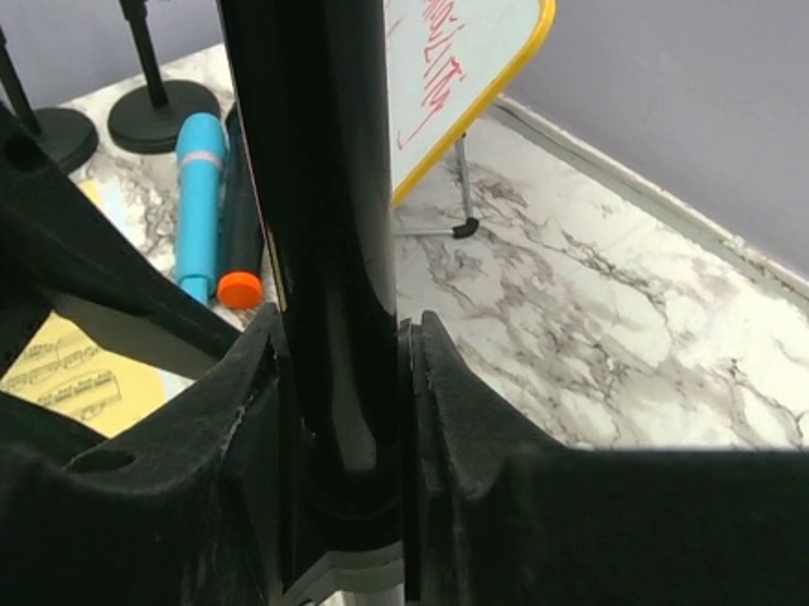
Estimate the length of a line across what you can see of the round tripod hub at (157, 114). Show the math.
True size ≈ 10.4 cm
Endpoints: (118, 145), (198, 84)
Apparent size = √((198 - 118)² + (145 - 84)²) = 101 px
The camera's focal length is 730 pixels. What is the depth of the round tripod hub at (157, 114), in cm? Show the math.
Depth = focal length · true size / apparent size = 730 · 10.4 / 101 = 75.2 cm
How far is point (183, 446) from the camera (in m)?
0.078
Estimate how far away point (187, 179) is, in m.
0.612
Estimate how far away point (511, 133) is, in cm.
70.0
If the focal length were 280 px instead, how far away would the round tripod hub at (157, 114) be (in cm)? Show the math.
Depth = focal length · true size / apparent size = 280 · 10.4 / 101 = 28.8 cm
